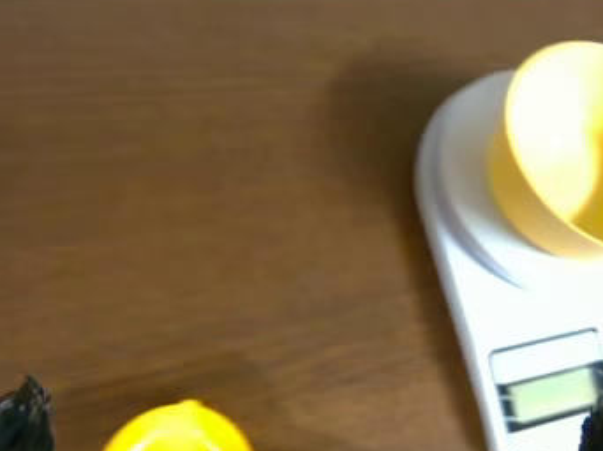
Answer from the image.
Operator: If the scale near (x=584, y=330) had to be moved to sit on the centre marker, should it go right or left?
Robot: left
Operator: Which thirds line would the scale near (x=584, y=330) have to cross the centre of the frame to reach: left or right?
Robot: left
